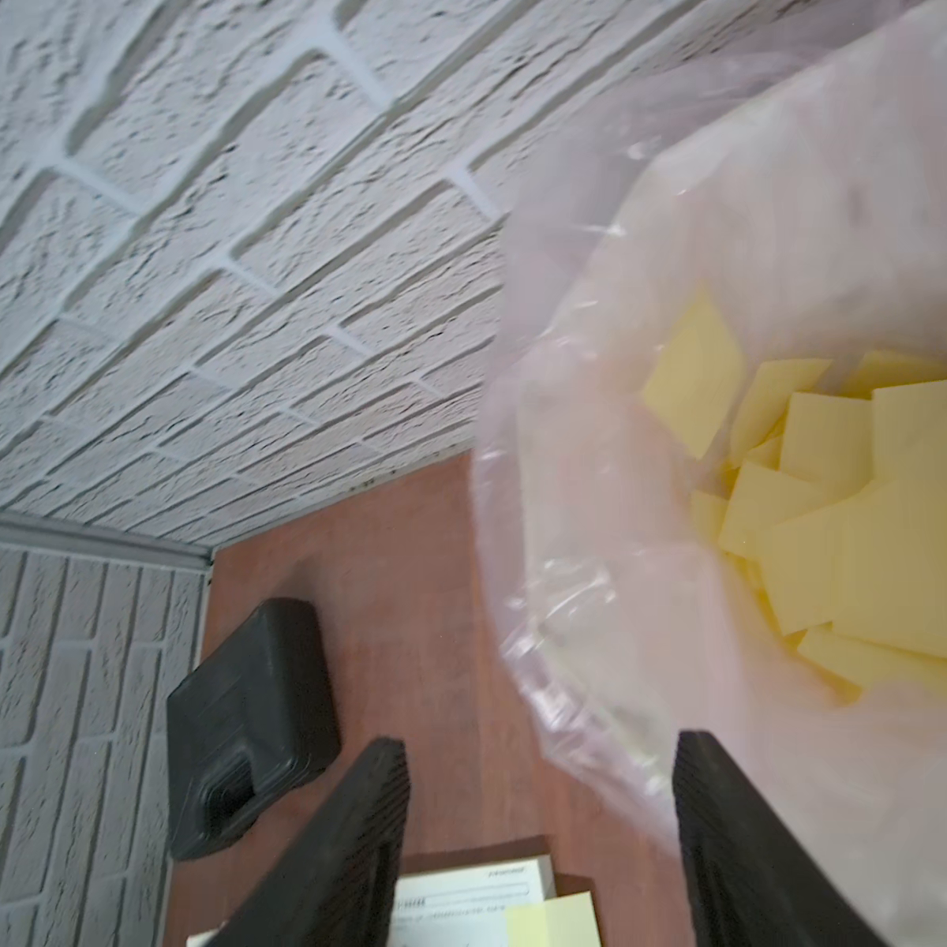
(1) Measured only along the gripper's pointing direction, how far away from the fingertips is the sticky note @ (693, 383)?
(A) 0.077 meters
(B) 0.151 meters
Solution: B
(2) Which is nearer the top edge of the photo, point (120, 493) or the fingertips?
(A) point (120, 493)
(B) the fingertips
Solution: A
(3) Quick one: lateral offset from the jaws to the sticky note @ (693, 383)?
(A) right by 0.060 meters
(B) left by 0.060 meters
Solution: A
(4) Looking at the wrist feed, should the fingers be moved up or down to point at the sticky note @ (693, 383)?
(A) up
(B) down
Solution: A
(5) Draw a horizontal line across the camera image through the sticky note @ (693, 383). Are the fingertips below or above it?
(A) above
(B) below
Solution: B
